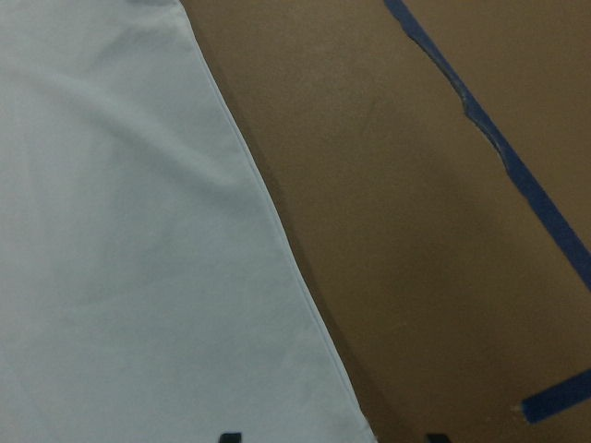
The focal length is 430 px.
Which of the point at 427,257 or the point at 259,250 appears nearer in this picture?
the point at 427,257

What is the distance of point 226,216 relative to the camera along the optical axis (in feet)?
0.819

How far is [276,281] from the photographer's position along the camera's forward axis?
0.231m

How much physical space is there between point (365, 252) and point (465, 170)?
0.227 feet

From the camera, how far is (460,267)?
0.700 feet

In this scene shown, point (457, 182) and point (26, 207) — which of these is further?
point (26, 207)

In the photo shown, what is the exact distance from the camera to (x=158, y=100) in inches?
11.33

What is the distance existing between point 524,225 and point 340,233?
92 millimetres

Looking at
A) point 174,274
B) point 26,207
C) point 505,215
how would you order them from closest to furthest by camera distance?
point 505,215
point 174,274
point 26,207

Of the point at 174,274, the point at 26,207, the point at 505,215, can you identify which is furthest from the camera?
the point at 26,207

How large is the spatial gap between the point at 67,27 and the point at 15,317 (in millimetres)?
221

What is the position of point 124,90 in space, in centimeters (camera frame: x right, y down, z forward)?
(-12.0, -9.0, 29.7)

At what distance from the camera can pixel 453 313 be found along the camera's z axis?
0.682 ft

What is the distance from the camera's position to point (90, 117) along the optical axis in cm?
29.6

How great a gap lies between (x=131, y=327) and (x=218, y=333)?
0.053m

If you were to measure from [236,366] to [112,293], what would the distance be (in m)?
0.089

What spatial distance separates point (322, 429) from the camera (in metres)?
0.204

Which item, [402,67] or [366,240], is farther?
[402,67]

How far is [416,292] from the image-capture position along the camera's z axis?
0.704ft

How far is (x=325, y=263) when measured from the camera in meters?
0.229

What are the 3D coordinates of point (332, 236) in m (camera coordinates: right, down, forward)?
(0.020, 0.009, 0.233)

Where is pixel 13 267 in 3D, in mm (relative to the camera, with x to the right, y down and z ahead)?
(-181, 30, 273)

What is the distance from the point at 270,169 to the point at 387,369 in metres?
0.128
